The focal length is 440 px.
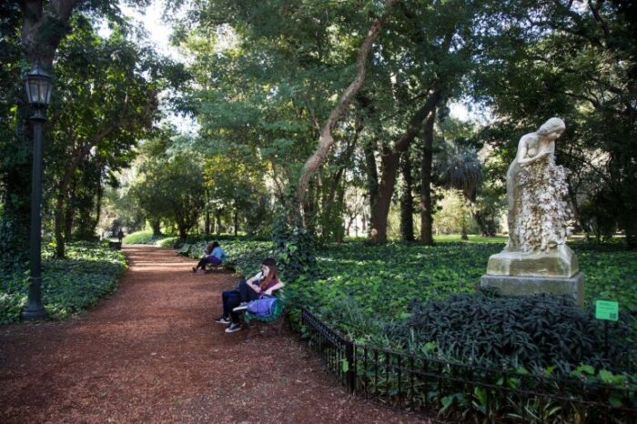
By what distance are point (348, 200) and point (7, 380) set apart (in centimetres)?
3242

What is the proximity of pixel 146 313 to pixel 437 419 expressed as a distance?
6200 millimetres

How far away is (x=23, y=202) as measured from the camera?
37.5 feet

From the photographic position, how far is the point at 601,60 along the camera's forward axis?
16.0 m

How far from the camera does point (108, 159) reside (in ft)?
72.4

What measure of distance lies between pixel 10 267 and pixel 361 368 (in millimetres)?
10727

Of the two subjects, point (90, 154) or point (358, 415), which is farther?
point (90, 154)

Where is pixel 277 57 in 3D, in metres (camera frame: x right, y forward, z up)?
(-1.19, 12.66, 4.43)

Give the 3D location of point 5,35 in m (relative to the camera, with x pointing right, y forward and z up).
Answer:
(-7.83, 11.02, 4.42)

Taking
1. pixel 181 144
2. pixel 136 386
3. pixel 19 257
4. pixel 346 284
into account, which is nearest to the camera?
pixel 136 386

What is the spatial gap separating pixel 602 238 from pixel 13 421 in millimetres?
23950

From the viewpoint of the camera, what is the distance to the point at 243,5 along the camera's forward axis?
1188 cm

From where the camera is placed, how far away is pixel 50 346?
19.4 feet

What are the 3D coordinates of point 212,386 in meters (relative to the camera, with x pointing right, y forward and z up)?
(-1.09, 4.52, -1.78)

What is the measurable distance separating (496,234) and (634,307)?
165ft

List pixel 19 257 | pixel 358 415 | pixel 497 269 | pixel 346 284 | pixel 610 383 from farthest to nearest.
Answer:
pixel 19 257 → pixel 346 284 → pixel 497 269 → pixel 358 415 → pixel 610 383

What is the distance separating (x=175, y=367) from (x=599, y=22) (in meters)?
17.0

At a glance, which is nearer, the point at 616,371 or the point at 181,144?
the point at 616,371

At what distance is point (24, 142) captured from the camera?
10727 millimetres

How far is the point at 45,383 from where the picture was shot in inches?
180

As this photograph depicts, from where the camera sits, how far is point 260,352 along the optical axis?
5.62 m

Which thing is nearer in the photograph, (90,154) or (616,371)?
(616,371)

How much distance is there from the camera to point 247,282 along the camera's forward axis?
682cm
